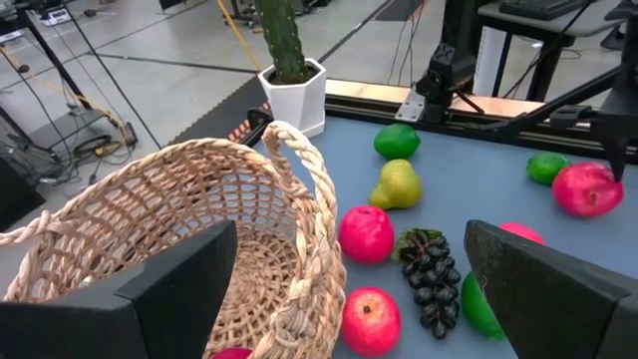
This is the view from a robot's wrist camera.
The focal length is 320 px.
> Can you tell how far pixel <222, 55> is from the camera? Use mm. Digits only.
3662
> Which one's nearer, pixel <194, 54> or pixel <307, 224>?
pixel <307, 224>
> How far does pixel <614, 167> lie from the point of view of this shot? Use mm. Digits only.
426
